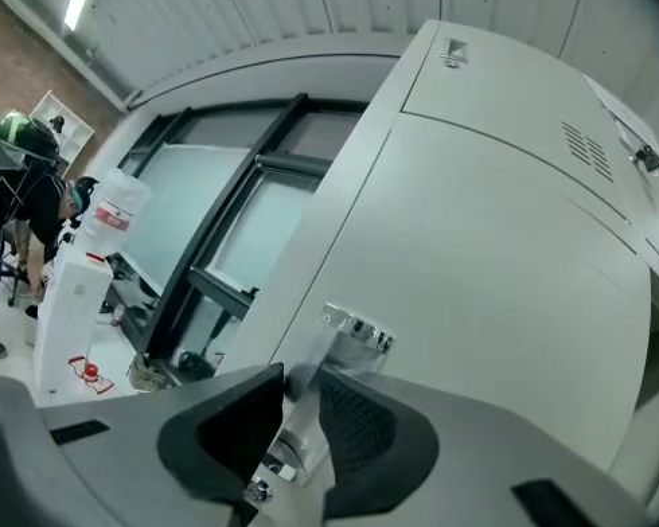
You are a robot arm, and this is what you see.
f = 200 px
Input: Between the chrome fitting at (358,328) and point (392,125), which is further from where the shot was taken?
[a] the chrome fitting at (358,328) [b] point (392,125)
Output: [b]
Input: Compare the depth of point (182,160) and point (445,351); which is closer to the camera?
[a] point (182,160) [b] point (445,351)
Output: [b]
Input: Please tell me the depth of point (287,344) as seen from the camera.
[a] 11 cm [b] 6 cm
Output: [a]
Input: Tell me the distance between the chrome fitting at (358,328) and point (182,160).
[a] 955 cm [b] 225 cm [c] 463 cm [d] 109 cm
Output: [b]
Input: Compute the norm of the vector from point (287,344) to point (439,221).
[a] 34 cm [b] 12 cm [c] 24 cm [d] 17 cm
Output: [b]
